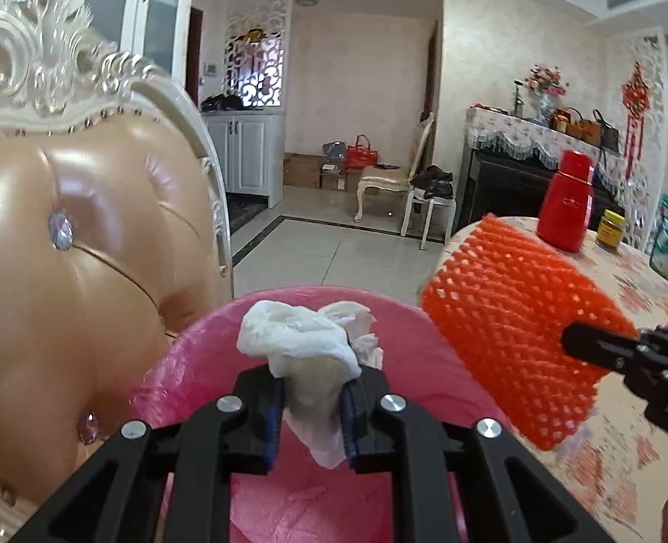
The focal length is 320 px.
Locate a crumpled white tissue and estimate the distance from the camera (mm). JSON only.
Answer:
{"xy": [307, 340], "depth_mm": 91}

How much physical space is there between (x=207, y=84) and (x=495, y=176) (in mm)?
2871

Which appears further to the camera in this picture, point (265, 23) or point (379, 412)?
point (265, 23)

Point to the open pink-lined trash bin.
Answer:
(312, 535)

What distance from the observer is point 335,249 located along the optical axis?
7.820 feet

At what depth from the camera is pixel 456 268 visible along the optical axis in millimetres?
166

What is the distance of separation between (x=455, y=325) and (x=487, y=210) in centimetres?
238.9

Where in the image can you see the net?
(507, 324)

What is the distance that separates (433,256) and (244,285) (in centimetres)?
148.0

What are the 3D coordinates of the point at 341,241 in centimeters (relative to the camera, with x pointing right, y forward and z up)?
(6.5, 255.4, 24.4)

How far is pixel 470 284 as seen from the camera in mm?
158

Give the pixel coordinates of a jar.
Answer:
[612,229]

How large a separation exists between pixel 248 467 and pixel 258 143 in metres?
3.139

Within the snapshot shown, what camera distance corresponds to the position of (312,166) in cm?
386.2

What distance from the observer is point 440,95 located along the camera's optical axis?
2310 millimetres

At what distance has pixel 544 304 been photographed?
135 mm

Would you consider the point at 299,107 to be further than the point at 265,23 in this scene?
Yes

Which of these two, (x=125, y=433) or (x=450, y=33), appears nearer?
(x=125, y=433)

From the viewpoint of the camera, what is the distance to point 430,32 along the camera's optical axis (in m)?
2.934

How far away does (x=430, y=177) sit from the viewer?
2429 mm

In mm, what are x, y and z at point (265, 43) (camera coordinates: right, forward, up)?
(-671, 2601, 2370)
